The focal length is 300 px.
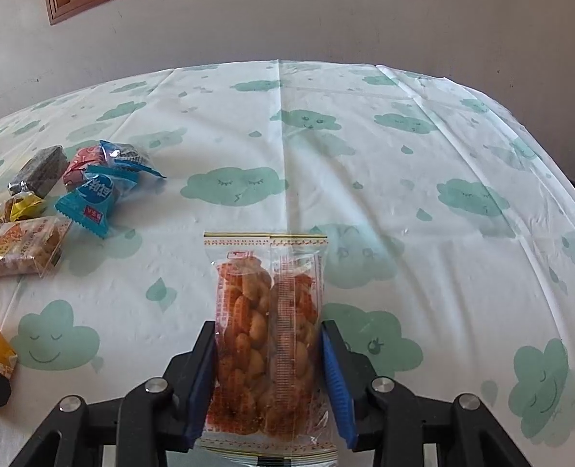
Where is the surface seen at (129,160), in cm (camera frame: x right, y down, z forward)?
(-11.2, -5.4, 18.7)

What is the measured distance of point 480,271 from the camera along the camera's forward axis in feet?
0.504

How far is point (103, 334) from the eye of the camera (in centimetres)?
12.3

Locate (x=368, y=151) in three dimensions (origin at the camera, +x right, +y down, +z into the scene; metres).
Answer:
(0.068, -0.069, 0.237)

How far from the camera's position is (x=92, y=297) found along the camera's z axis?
13.7 centimetres

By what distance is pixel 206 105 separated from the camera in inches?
12.03

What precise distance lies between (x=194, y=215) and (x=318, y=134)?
5.37 inches

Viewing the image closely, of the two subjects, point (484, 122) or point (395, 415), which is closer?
point (395, 415)

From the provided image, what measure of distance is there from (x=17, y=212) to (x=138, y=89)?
0.983 feet

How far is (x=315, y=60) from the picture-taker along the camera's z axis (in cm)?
98.4

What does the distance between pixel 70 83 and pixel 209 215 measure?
1392 millimetres

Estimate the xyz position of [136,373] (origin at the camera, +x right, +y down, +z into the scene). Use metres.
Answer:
(-0.068, 0.063, 0.111)

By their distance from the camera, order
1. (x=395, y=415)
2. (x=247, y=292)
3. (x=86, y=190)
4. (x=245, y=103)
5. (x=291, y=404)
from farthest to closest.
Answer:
(x=245, y=103) → (x=86, y=190) → (x=247, y=292) → (x=291, y=404) → (x=395, y=415)

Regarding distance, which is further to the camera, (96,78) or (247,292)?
(96,78)

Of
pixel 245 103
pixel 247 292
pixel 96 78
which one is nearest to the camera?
pixel 247 292

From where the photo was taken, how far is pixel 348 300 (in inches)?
5.57

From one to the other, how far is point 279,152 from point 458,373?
0.196 m

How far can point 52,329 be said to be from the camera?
120mm

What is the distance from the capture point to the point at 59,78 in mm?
933

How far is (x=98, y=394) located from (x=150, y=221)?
11.1 cm

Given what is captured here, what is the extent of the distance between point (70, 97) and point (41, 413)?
563mm

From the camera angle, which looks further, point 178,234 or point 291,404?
point 178,234

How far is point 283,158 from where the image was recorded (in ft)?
0.735
